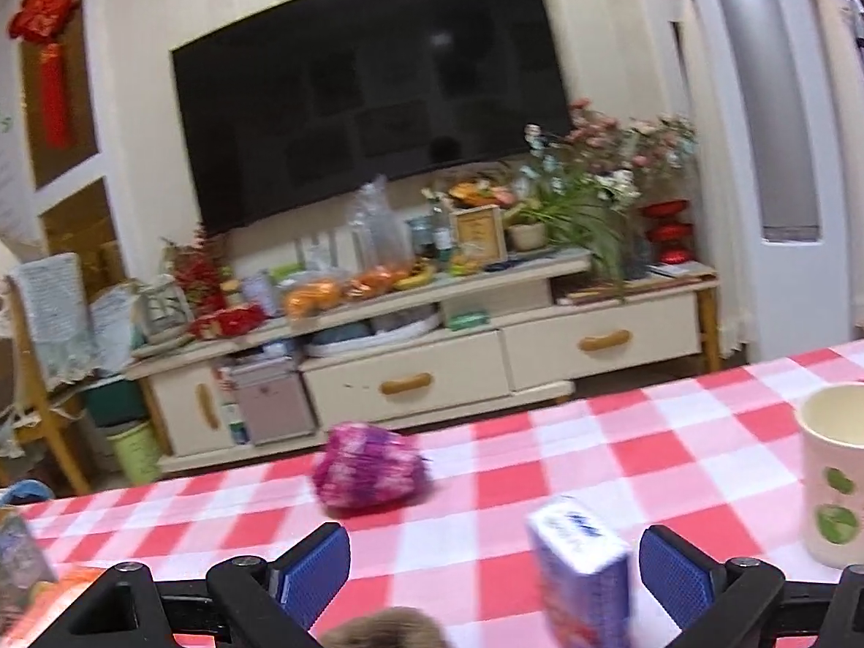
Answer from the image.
A robot must accept the correct claim about distance to the camera. Which does it accept: the paper cup near [860, 472] is nearer or the knitted ball near [370, 469] is nearer?
Answer:
the paper cup is nearer
Is `depth(the knitted ball near [370, 469]) - depth(the paper cup near [860, 472])` negative or positive?
Answer:
positive
Shifting the knitted ball near [370, 469] which way, left or right in the camera view, would widen the horizontal gap between it and the paper cup near [860, 472]?
Answer:
left
Looking from the camera, on which side of the knitted ball near [370, 469] would you find the paper cup near [860, 472], left or right?
Answer:
right
Someone facing the camera is told to glance toward the small blue carton near [586, 589]. With 12 o'clock straight ahead, should they glance nearer 3 o'clock or 9 o'clock?
Answer:
9 o'clock
